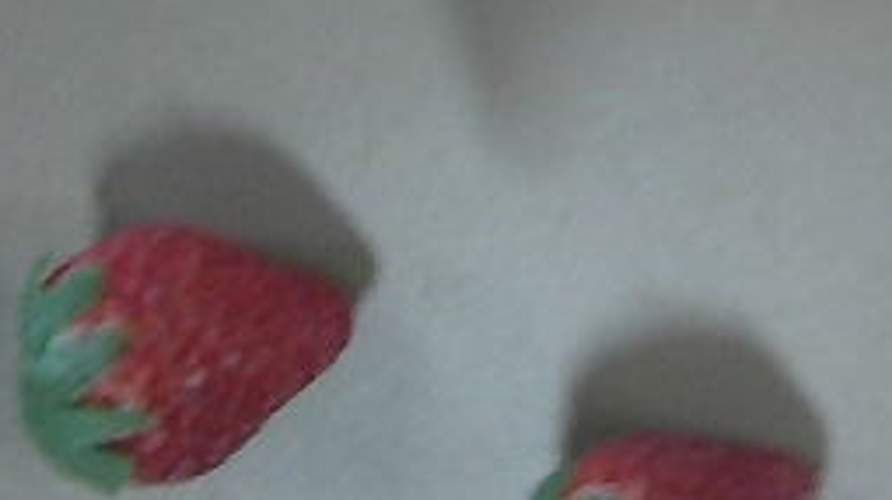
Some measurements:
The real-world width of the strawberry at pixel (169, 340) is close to 0.032 metres.
